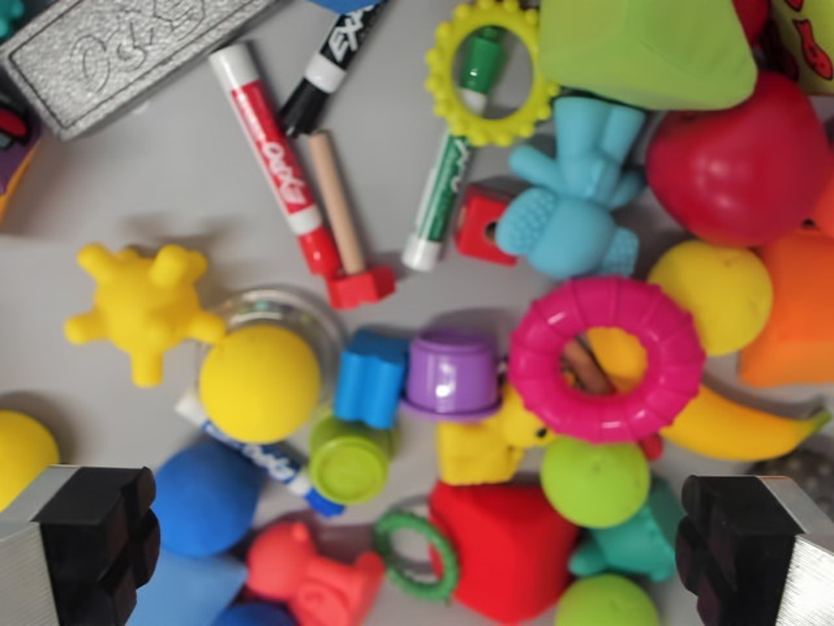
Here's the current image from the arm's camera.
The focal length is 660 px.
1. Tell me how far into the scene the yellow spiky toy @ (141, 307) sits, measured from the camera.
32.3cm
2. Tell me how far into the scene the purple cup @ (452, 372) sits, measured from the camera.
34.5cm
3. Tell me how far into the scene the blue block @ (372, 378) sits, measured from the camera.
36.1cm
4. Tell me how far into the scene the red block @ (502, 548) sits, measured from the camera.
38.7cm
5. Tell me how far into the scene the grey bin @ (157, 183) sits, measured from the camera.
34.9cm
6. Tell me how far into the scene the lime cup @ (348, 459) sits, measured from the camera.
37.7cm
